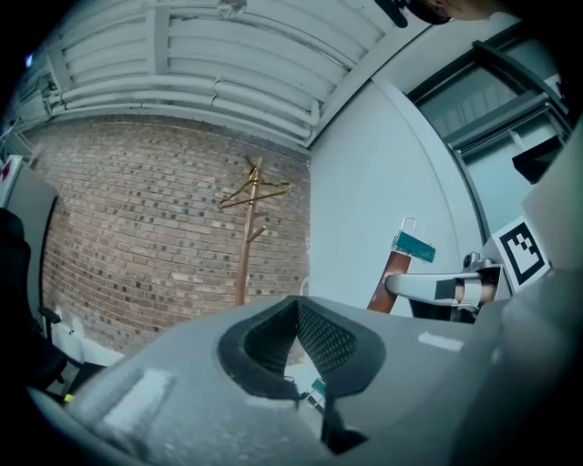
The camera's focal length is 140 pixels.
> how far is it the coat rack at pixel (x=245, y=237) to the spot at pixel (x=282, y=120)
A rough figure will do.
approx. 1.17 metres
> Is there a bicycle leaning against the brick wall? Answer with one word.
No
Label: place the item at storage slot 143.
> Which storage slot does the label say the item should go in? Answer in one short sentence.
The item should go in storage slot 143.
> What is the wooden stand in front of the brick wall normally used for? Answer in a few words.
Hanging coats and other clothing
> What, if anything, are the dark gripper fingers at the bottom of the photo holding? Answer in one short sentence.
The gripper doesn't appear to be holding anything between its fingertips.
